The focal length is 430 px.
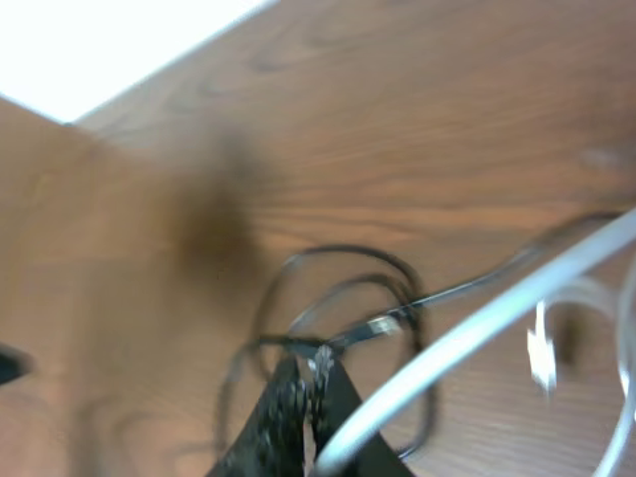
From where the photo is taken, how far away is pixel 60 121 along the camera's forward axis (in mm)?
1002

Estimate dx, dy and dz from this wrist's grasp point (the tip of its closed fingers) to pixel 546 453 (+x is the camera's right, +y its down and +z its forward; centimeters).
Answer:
(12.9, 8.3, 14.3)

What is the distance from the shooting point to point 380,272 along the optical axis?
0.336 metres

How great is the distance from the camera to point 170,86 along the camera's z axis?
678 millimetres

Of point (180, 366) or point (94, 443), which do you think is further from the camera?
point (94, 443)

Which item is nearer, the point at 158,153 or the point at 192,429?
the point at 192,429

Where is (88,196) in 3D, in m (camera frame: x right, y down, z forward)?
(-0.424, -0.077, 0.771)

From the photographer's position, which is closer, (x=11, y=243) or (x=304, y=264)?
(x=304, y=264)

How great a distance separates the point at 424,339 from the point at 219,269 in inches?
9.73

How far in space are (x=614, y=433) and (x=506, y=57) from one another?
25.2 centimetres

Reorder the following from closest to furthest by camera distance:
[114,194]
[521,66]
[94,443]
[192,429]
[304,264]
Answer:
[521,66]
[304,264]
[192,429]
[94,443]
[114,194]

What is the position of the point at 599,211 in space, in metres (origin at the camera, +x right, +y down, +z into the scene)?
(0.164, -0.016, 0.256)

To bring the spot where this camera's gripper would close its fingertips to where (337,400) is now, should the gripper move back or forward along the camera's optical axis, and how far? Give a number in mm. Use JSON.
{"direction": "back", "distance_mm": 25}

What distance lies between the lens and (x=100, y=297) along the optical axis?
2.054ft

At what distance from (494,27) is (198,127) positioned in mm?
390

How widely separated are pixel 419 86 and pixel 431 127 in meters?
0.045

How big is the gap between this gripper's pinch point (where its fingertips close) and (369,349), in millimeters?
238

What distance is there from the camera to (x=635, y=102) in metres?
0.260

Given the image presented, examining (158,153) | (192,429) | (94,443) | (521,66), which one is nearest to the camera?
(521,66)

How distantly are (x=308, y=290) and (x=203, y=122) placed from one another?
1.053 ft

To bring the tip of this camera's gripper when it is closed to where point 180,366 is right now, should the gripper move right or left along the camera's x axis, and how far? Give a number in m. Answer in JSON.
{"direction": "left", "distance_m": 0.144}

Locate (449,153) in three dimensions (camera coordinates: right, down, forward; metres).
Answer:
(0.099, -0.064, 0.328)

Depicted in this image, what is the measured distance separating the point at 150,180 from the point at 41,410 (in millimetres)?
397

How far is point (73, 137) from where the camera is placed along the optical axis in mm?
925

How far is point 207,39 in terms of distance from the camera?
64.2 centimetres

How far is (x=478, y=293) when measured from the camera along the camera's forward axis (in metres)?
0.285

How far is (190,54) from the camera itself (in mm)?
665
